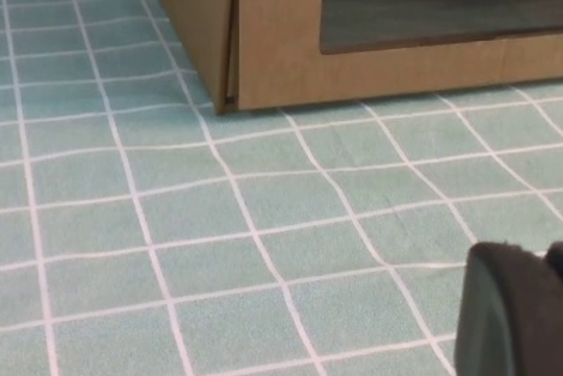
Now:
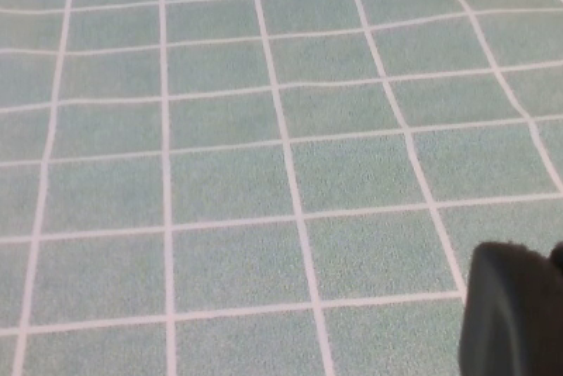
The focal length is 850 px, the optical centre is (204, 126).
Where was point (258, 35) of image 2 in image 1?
[26, 205]
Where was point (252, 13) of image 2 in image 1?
[22, 181]
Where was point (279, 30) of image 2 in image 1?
[48, 199]
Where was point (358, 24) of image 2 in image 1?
[126, 191]
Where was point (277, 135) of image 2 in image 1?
[40, 315]
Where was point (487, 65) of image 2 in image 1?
[246, 229]
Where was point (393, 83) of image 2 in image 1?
[159, 251]
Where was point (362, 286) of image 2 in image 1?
out of view
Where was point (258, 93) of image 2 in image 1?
[22, 269]
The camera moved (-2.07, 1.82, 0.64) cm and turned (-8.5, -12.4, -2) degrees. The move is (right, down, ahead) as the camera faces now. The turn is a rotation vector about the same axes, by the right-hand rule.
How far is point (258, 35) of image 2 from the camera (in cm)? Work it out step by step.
Match in image 1: (26, 205)
Lens distortion: small
With the camera's turn undone = (26, 205) rotated by (8.5, 12.4, 2) degrees = (213, 75)
Disparity in x = 213 − 258 = -45 px
Pixels from centre = 213 − 204 = 9 px
Depth = (focal length × move right − pixels from centre × move ahead) / disparity = (850 × (-2.07) − 9 × 0.64) / (-45) = (-1759.5 − 5.76) / (-45) = -1765.26 / (-45) = 39.2 cm
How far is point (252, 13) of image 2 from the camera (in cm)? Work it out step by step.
Match in image 1: (22, 181)
Lens distortion: small
With the camera's turn undone = (22, 181) rotated by (8.5, 12.4, 2) degrees = (209, 51)
Disparity in x = 209 − 252 = -43 px
Pixels from centre = 209 − 204 = 5 px
Depth = (focal length × move right − pixels from centre × move ahead) / disparity = (850 × (-2.07) − 5 × 0.64) / (-43) = (-1759.5 − 3.2) / (-43) = -1762.7 / (-43) = 41.0 cm
